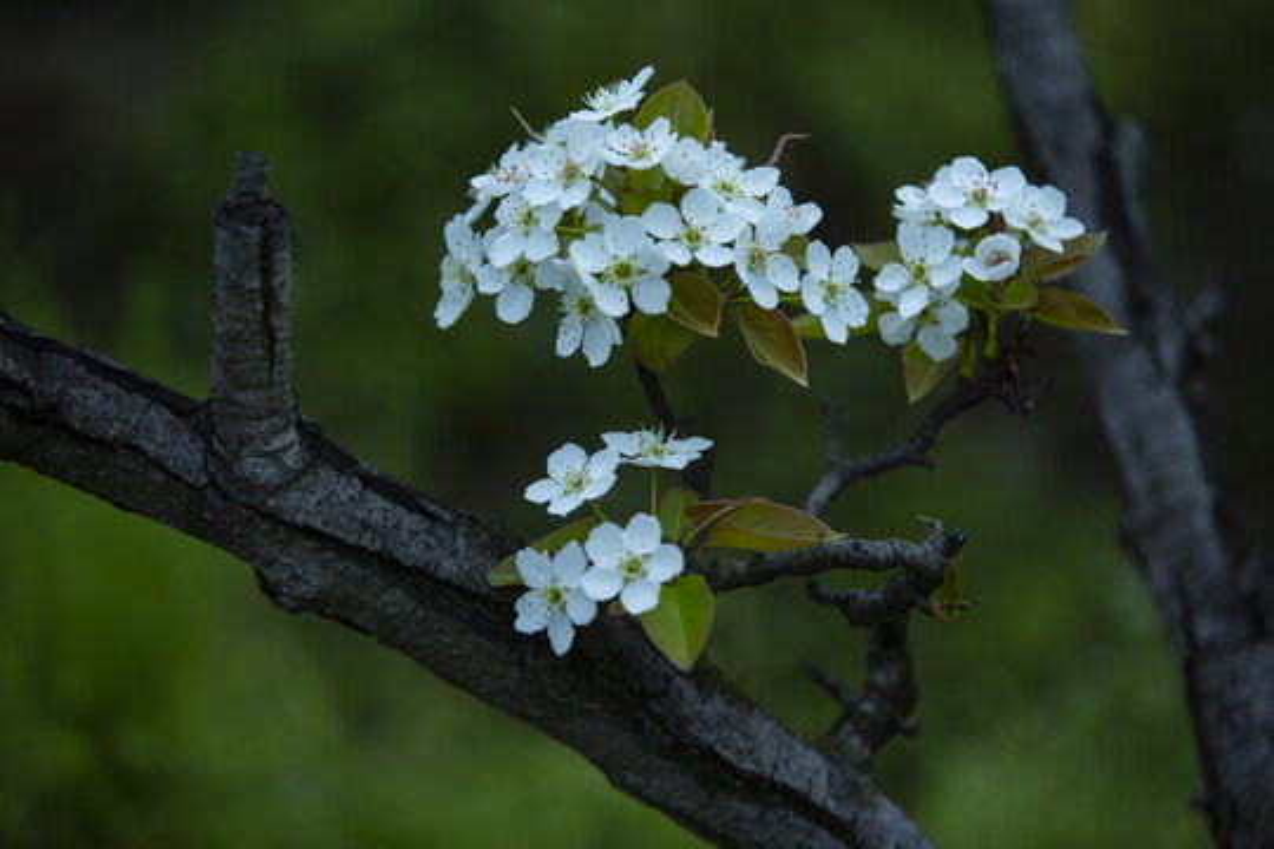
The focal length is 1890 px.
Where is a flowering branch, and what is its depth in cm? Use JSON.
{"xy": [668, 425], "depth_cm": 60.6}
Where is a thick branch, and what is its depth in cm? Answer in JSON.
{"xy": [829, 560], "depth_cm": 54.4}
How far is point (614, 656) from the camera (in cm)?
55.5
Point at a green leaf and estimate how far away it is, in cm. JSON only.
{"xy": [758, 524], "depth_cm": 53.2}
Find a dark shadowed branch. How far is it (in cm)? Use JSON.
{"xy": [923, 435], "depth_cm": 63.4}
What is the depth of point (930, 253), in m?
0.56
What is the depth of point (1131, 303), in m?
0.79
